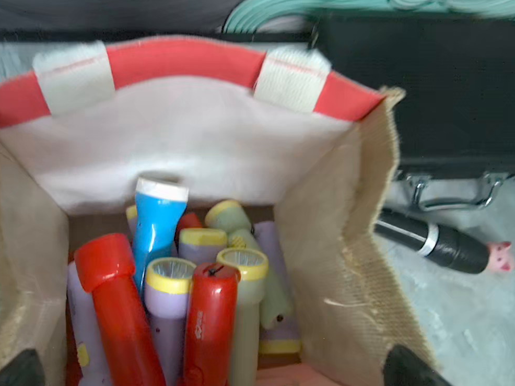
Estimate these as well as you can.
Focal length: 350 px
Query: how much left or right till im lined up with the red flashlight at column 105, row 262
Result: left 87 mm
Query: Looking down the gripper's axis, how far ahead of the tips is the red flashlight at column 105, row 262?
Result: about 158 mm
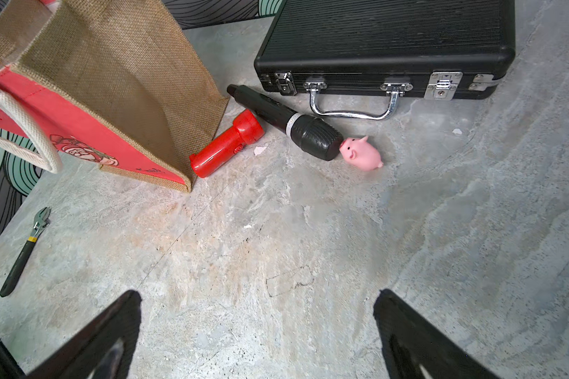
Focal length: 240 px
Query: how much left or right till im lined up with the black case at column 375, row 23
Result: right 161 mm
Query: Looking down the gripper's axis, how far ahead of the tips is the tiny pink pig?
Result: about 192 mm
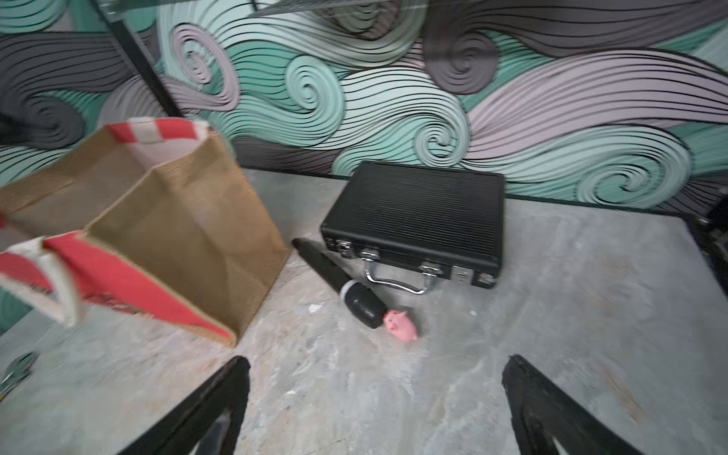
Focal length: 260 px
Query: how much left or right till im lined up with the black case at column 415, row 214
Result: right 76 mm
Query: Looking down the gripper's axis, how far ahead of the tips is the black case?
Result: about 344 mm
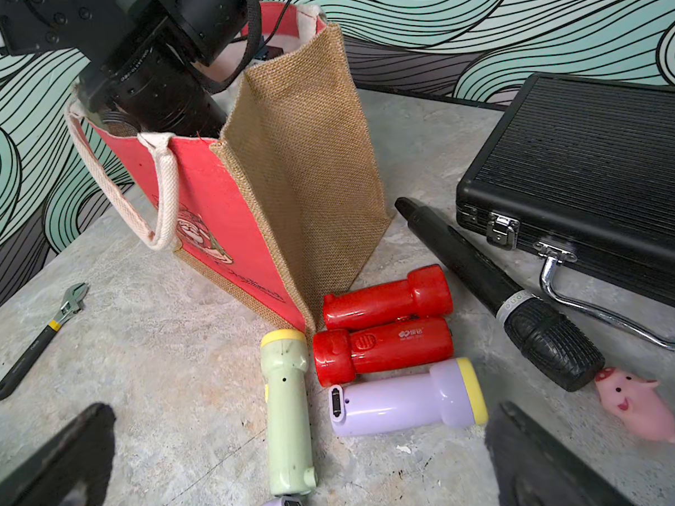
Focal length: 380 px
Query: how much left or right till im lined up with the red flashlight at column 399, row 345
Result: right 94 mm
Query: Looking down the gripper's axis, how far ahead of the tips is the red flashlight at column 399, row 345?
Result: about 189 mm
